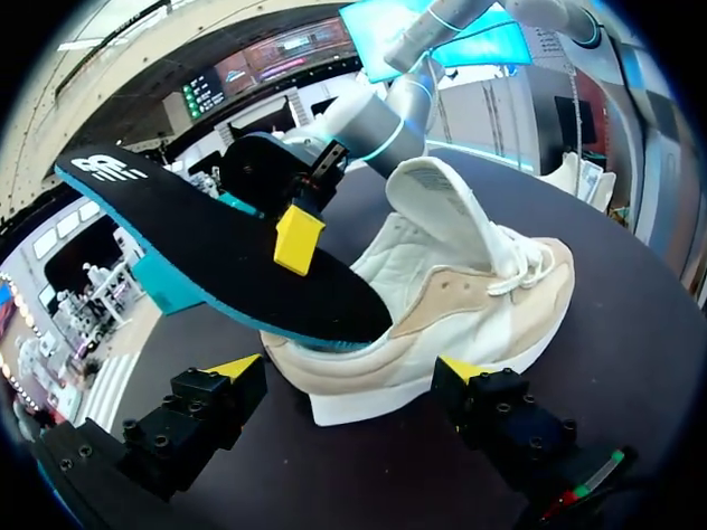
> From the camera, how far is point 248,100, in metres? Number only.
4.997
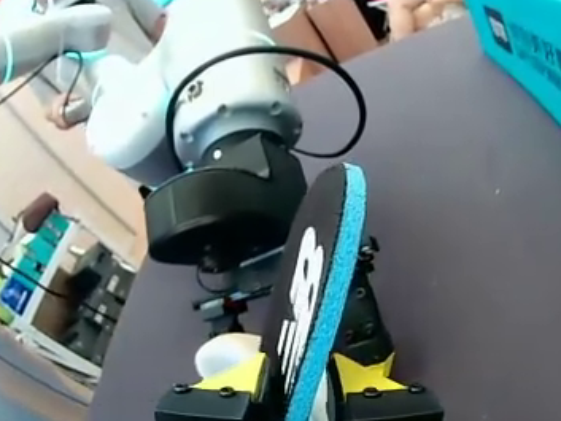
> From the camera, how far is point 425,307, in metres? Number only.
0.219
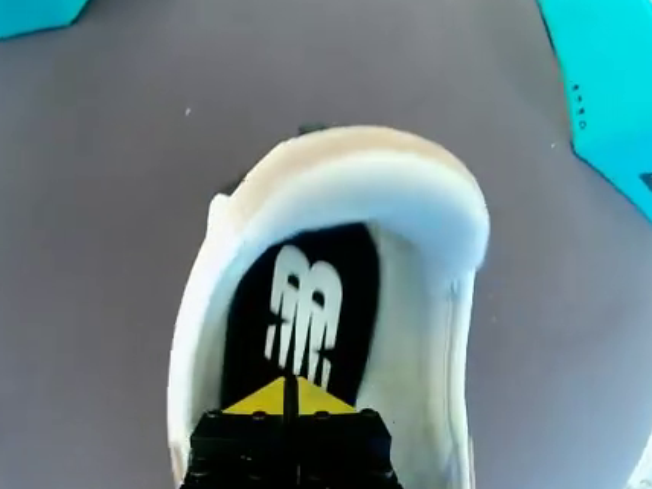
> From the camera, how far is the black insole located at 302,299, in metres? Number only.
0.120
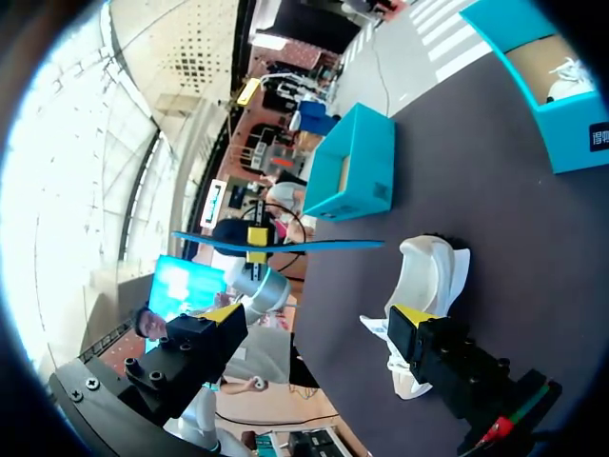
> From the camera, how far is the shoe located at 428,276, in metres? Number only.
0.264
